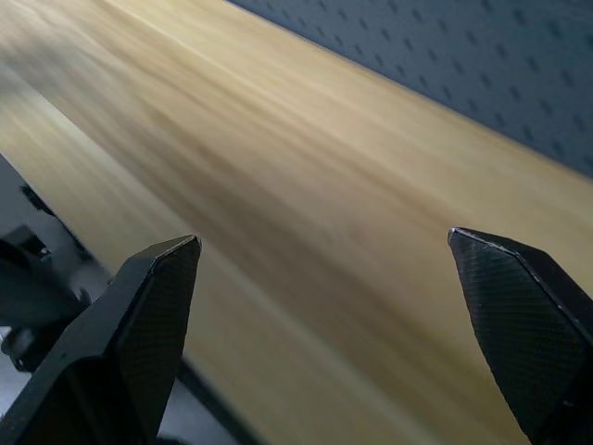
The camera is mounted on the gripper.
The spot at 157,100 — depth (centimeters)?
31.4 centimeters.
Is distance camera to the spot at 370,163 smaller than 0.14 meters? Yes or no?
No.
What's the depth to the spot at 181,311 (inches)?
3.4 inches.
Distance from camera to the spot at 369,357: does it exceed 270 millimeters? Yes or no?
No.
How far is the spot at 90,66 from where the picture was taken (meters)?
0.344 meters.
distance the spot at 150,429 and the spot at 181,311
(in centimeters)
2.5 centimeters.
